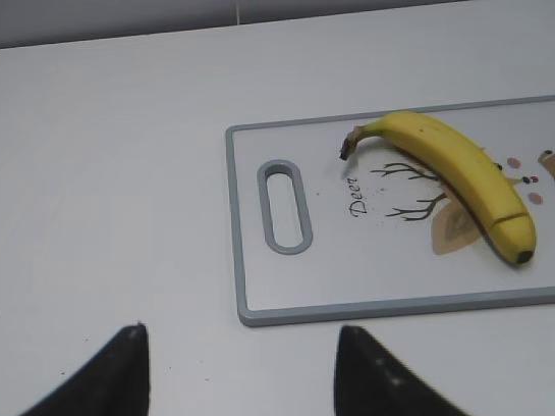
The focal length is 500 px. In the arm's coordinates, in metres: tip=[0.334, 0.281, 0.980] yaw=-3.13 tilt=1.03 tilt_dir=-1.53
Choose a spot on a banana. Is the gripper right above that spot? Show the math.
Banana: pixel (445, 150)
Where the gripper would land: below the image
Offset right in the image ~ 0.169 m
Offset up in the image ~ 0.269 m
Image right, in the arm's axes = (cos(yaw), sin(yaw)) = (cos(-3.13), sin(-3.13)) = (-1.000, -0.012)
Image up, in the arm's axes = (-sin(yaw), cos(yaw)) = (0.012, -1.000)
Move = offset right * image right + offset up * image up = 0.169 * (-1.000, -0.012) + 0.269 * (0.012, -1.000) = (-0.166, -0.271) m
New position = tip + move = (0.334, 0.281) + (-0.166, -0.271) = (0.168, 0.010) m
Distance to move = sqrt((-0.166)**2 + (-0.271)**2) = 0.318 m
Lined up (within 0.02 m)? 0.318 >= 0.02, so no
